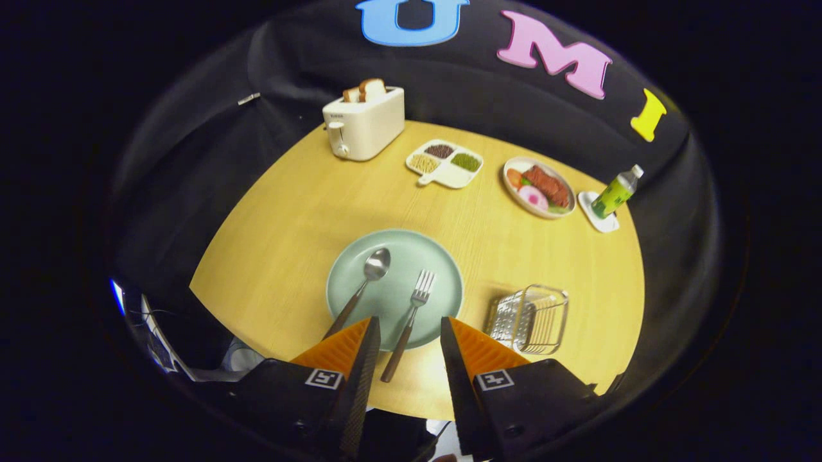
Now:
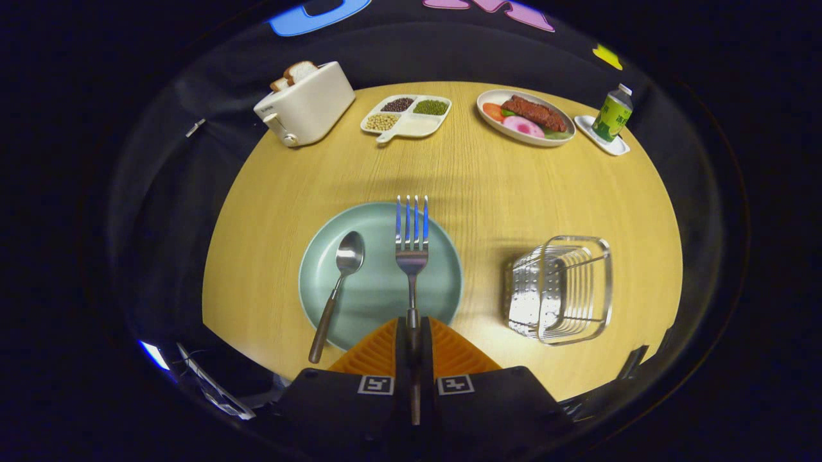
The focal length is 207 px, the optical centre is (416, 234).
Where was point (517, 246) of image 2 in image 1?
[503, 289]
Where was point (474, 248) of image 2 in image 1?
[473, 283]
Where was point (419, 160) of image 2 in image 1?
[447, 206]
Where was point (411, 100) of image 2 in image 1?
[451, 149]
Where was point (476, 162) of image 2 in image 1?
[489, 219]
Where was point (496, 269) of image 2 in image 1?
[485, 303]
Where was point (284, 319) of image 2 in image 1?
[292, 305]
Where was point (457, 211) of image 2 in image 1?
[466, 255]
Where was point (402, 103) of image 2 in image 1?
[443, 150]
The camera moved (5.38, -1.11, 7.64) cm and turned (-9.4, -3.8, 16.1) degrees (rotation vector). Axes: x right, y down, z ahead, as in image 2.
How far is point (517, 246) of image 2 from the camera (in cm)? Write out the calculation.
In image 1: (503, 289)
Lens distortion: too large to triangulate
Estimated depth ~ 23.1 cm
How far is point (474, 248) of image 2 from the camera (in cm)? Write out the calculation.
In image 1: (473, 283)
Lens distortion: too large to triangulate
Estimated depth ~ 24.0 cm
